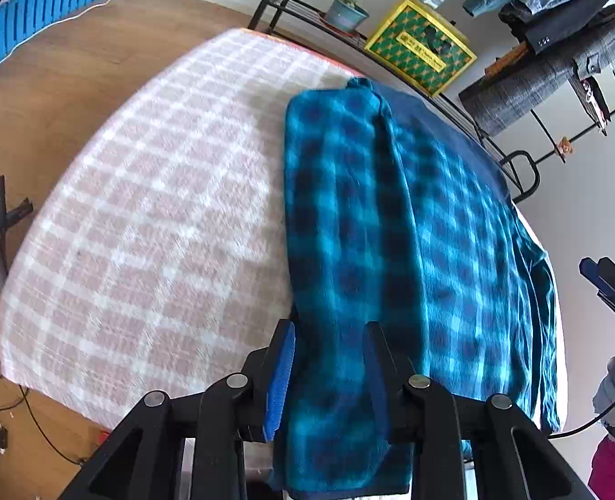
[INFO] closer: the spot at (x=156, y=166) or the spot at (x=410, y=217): the spot at (x=156, y=166)
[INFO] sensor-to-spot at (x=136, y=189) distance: 22.6 cm
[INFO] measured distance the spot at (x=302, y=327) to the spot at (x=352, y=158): 20.3 cm
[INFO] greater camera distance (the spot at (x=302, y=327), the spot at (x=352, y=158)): the spot at (x=352, y=158)
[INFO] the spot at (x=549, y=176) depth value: 126.7 cm
